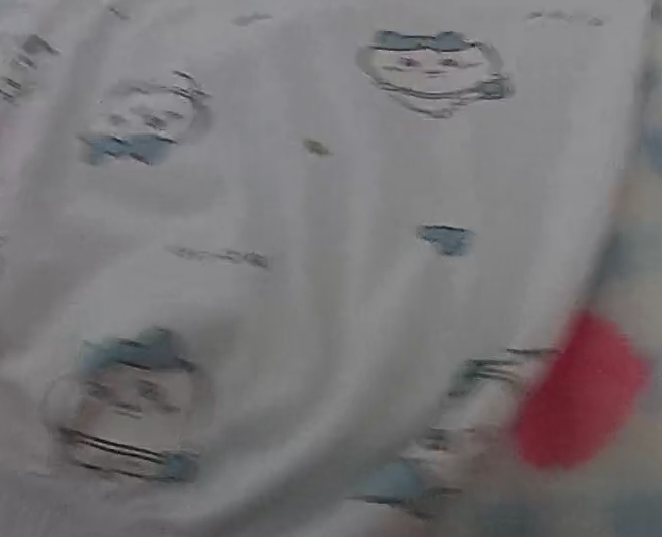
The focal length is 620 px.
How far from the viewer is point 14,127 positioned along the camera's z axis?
0.623ft

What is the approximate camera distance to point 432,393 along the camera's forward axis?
11.5cm

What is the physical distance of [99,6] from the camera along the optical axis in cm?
23.8

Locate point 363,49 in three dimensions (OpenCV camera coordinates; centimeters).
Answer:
(1.1, -6.6, 17.8)

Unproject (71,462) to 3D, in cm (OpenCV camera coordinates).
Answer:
(-5.7, 4.0, 12.2)

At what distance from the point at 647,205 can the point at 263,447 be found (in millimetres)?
101

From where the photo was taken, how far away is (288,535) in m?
0.106

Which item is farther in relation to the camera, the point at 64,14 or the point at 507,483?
the point at 64,14

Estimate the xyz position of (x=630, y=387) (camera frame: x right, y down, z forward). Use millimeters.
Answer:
(59, 20, 110)

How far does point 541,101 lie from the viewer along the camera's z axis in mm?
153

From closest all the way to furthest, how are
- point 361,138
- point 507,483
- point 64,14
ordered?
point 507,483, point 361,138, point 64,14

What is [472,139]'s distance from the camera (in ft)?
0.490

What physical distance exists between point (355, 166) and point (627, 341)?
0.244 ft

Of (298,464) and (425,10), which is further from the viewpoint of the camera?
(425,10)

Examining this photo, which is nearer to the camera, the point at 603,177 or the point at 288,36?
the point at 603,177

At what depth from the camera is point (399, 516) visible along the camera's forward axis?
0.344ft

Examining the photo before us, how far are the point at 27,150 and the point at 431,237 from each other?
129 millimetres

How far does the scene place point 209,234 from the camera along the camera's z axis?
0.148 m

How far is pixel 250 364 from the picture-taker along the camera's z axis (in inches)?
4.95

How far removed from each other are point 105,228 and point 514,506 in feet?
0.390

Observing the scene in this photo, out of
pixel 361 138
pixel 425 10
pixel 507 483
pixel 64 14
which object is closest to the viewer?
pixel 507 483

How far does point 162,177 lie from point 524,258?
0.095 m

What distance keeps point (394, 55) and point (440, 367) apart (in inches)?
3.90
